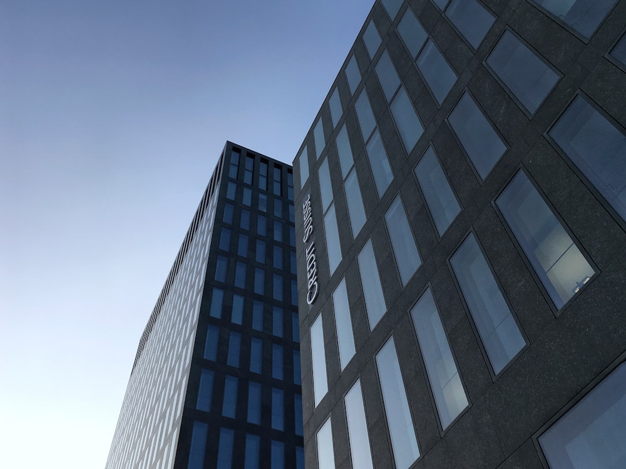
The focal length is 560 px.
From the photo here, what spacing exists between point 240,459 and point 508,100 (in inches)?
1581

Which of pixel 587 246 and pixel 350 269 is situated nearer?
pixel 587 246

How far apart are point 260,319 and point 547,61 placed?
48.4 meters

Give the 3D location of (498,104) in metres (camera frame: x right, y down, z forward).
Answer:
(5.41, -3.80, 16.28)

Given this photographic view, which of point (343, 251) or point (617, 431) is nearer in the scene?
point (617, 431)

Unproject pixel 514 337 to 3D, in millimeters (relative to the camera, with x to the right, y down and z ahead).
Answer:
(4571, 2353, 12688)

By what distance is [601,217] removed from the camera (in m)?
11.5

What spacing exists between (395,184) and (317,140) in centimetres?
1304

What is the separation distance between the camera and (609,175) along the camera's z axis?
463 inches

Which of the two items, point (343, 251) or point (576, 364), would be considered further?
point (343, 251)

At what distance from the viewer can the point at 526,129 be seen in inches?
578

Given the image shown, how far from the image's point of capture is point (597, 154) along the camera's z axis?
12.3m

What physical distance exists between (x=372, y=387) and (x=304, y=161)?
19.3m

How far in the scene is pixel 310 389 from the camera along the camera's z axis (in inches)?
927

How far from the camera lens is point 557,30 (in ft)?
48.1

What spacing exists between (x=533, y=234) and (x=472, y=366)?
3.51 meters

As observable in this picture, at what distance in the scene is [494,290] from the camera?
13.8 meters

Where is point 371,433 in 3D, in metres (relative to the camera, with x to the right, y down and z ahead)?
(1.82, 6.17, 17.34)

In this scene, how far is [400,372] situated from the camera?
55.0 ft

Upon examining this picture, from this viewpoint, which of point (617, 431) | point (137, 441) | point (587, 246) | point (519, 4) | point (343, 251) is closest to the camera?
point (617, 431)

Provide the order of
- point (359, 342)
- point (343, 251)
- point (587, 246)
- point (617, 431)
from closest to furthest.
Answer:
point (617, 431)
point (587, 246)
point (359, 342)
point (343, 251)

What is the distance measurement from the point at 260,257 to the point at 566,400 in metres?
57.8

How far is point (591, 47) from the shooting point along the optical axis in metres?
13.3
